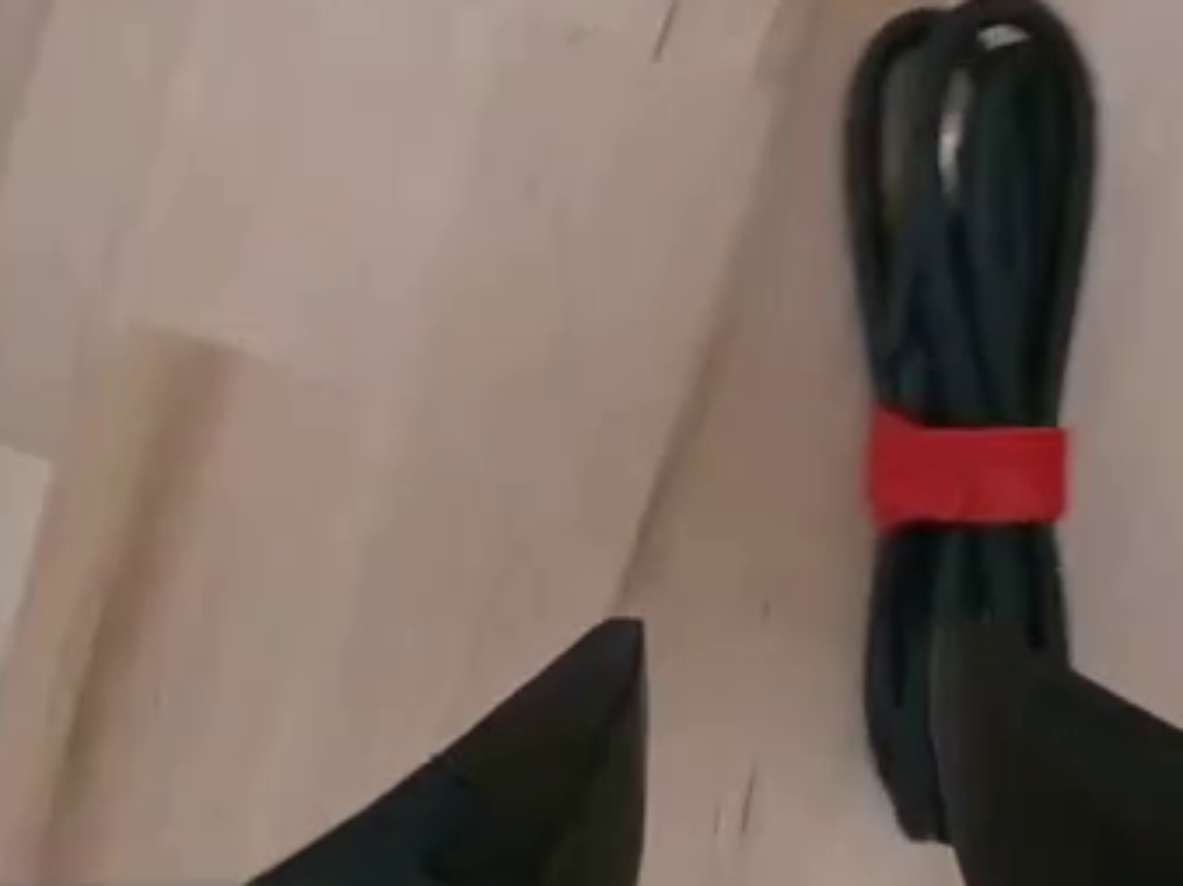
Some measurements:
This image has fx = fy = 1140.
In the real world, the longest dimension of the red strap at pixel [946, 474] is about 1 inch.
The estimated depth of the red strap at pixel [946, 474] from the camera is 6 inches.
